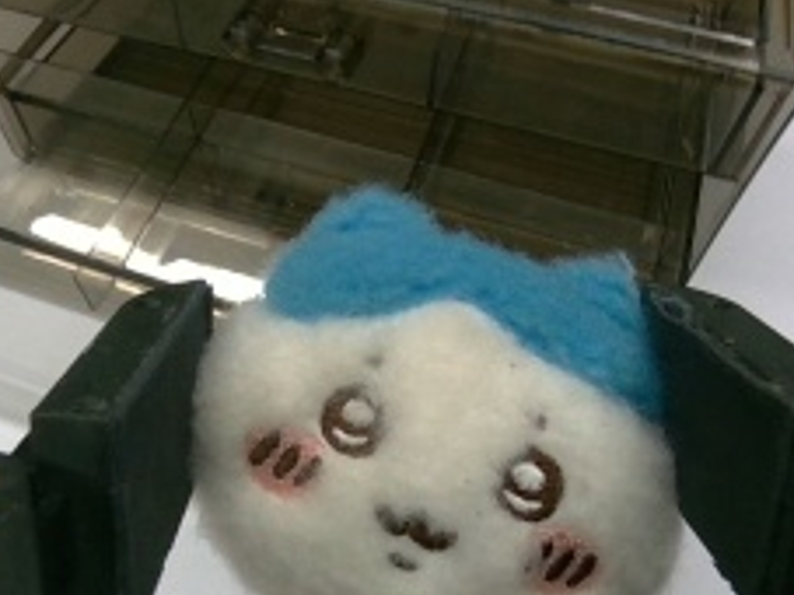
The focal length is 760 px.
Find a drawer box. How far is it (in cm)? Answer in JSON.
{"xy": [498, 40], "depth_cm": 17.5}
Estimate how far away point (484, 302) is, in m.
0.076
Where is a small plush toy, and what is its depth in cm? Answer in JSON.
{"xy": [435, 470], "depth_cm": 7.0}
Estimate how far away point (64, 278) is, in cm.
19.5
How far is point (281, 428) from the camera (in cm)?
7.5
